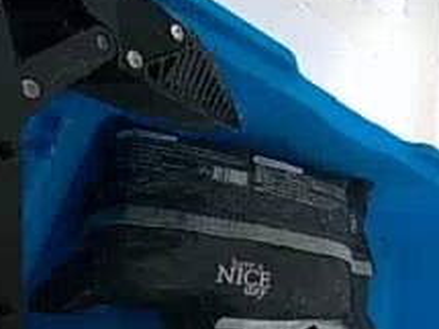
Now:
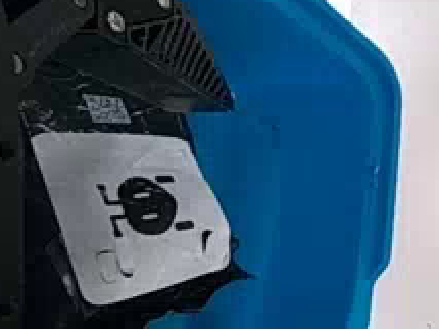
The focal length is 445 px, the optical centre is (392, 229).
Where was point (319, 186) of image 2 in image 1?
[429, 302]
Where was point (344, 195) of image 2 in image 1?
out of view
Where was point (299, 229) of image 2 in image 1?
out of view
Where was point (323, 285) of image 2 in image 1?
out of view
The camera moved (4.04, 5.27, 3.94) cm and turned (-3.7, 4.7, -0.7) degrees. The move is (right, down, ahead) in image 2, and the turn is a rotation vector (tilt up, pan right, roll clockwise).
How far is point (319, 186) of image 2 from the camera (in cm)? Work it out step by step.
In image 1: (429, 302)
Lens distortion: small
Corrected for the turn = (429, 302) rotated by (3.7, -4.7, 0.7) degrees = (392, 273)
Shift in y = 273 - 186 = 87 px
Pixels from centre = 273 - 229 = 44 px
Depth = (focal length * move down - pixels from centre * move ahead) / shift = (445 * 5.27 - 44 * 3.94) / 87 = (2345.15 - 173.36) / 87 = 2171.79 / 87 = 25.0 cm
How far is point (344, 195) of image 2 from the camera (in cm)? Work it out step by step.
In image 1: out of view, so can't triangulate
Depth: about 23.9 cm
